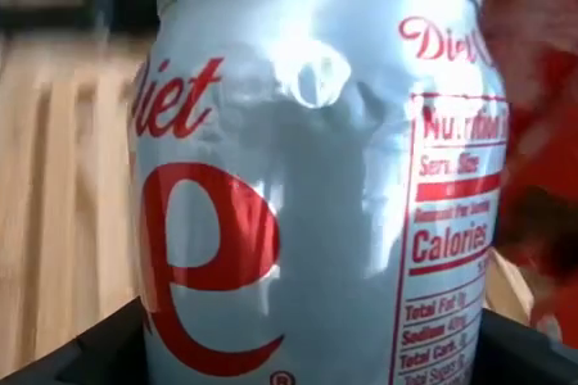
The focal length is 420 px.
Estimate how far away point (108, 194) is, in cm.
22.4
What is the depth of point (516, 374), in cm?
7.0
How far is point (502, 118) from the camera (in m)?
0.07
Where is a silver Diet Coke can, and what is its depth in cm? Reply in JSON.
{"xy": [317, 130], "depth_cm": 5.9}
